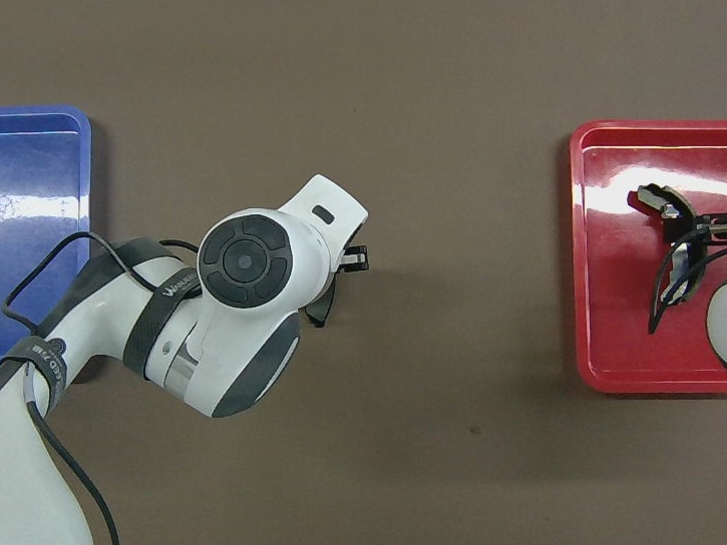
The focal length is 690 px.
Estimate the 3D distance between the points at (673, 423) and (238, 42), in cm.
72.4
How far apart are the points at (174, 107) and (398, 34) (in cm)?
30.4
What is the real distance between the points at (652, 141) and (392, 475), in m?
0.528
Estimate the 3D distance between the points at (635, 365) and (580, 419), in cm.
9.5
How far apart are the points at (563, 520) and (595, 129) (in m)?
0.475
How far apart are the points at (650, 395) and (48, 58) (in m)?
0.867
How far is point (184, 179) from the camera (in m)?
0.875
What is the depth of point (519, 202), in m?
0.873
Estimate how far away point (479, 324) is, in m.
0.847
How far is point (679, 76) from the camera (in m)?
0.883
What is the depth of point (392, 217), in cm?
86.9
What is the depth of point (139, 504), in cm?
82.1
